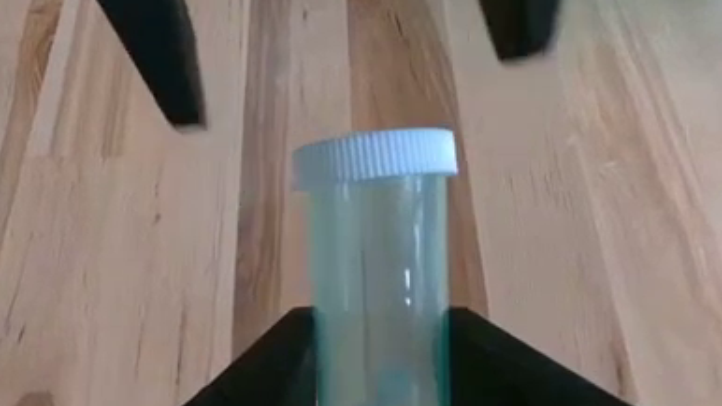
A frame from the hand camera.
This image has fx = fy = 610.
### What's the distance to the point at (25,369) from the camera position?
18.9 centimeters.

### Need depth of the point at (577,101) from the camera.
24.7 centimeters.

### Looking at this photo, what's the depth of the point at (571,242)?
21.6 centimeters.

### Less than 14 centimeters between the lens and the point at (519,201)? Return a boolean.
False

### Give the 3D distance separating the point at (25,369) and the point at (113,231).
5.5 centimeters.

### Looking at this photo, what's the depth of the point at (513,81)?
25.1 centimeters.

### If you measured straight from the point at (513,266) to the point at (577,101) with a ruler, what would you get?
7.9 centimeters.

